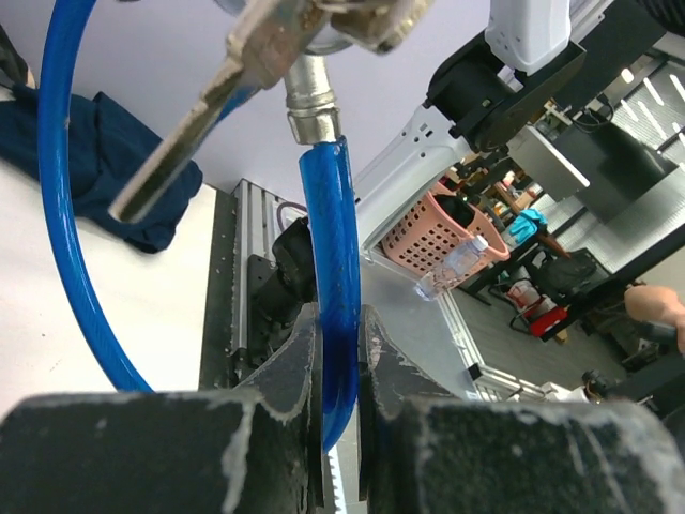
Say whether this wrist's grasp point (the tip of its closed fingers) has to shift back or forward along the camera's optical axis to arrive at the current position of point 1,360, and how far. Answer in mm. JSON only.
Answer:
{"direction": "forward", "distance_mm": 187}

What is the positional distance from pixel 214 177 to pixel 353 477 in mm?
560

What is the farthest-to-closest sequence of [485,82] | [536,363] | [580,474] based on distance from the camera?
[536,363] > [485,82] > [580,474]

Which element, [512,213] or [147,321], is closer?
[147,321]

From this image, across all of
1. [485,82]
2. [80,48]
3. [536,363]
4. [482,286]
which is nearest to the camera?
[485,82]

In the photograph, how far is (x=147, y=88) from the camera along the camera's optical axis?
0.646m

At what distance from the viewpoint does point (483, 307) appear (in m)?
3.669

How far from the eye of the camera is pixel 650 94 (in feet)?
13.096

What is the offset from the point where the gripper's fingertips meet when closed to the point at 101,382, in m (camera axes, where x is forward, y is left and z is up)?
(0.226, 0.223, -0.096)

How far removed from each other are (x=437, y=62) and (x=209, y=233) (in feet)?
1.535

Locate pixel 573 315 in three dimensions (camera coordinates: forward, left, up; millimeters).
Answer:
(4029, -2176, -574)

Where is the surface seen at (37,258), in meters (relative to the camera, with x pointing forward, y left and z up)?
(0.417, 0.314, -0.002)

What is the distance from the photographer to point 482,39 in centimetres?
41.9

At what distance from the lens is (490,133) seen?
0.419 m

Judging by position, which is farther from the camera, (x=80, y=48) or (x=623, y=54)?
(x=623, y=54)

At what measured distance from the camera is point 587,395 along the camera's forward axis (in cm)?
91.4

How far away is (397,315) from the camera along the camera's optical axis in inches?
32.12

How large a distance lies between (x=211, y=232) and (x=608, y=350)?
605.5 centimetres

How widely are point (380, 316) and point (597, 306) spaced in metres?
3.998

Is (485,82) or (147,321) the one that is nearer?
(485,82)

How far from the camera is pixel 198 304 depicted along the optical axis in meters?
0.515

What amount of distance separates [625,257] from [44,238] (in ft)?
14.794

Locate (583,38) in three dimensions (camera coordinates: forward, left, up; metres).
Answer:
(0.779, -0.443, 0.412)

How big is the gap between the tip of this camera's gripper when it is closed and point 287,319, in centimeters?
41.9

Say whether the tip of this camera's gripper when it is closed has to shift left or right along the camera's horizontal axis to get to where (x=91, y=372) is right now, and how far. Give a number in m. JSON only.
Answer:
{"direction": "left", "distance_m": 0.232}

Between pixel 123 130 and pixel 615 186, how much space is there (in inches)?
174.09

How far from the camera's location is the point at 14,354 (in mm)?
345
